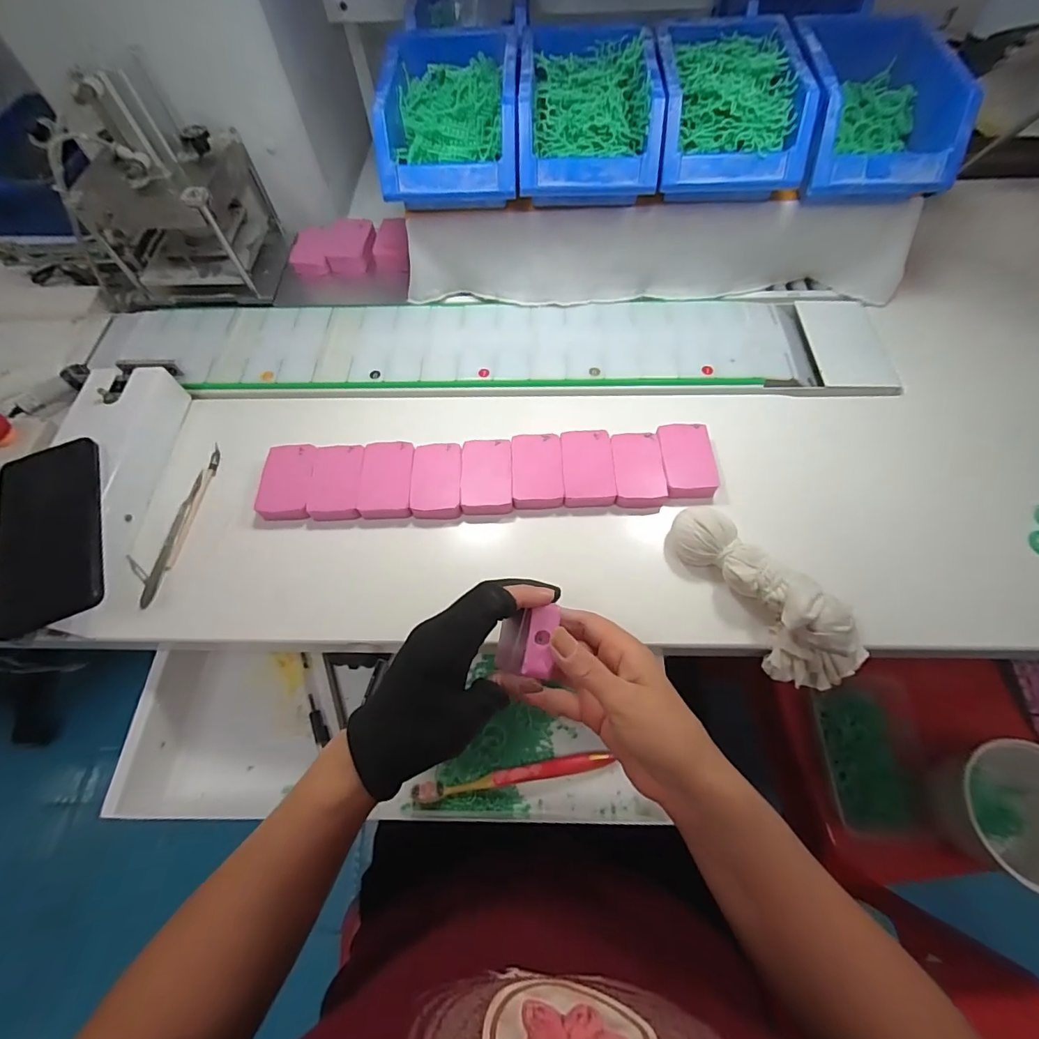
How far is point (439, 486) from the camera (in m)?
0.423
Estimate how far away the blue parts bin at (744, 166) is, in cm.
43.7
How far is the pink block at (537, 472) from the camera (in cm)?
43.1
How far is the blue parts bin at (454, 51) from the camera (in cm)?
45.0
